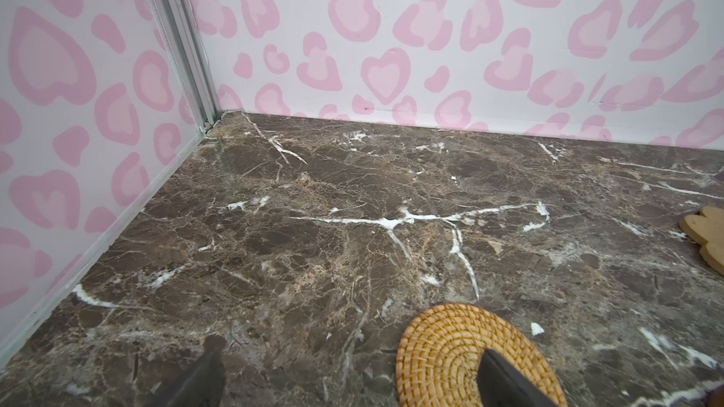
For the fingertips to be even with the rattan coaster @ x=442, y=357, the arm must advance 0.060 m.
From the hand's current position, the rattan coaster @ x=442, y=357 is to the right.
